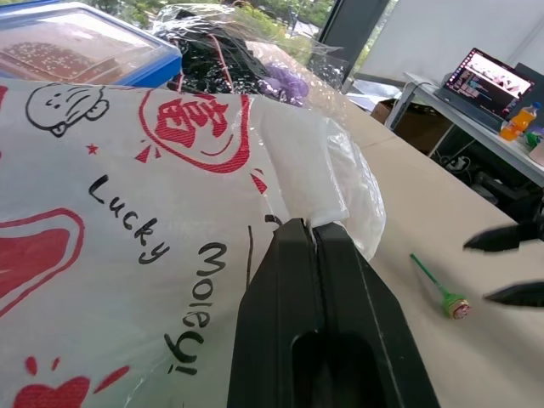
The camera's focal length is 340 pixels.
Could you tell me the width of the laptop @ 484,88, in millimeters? about 254 millimeters
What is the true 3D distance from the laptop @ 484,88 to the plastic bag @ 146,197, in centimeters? about 147 centimeters
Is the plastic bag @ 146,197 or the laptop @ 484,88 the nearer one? the plastic bag
